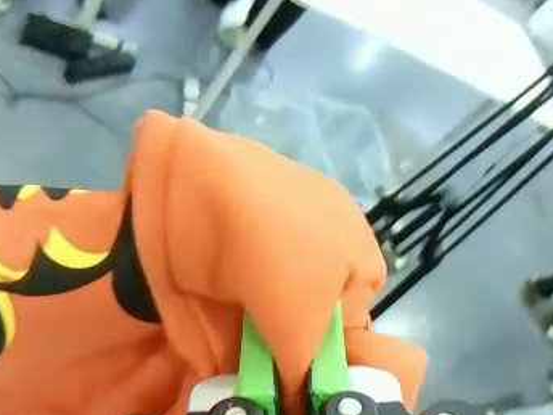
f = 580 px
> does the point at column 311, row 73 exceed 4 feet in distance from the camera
yep
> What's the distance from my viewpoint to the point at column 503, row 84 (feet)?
5.8
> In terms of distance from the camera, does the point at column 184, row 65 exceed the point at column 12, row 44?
yep
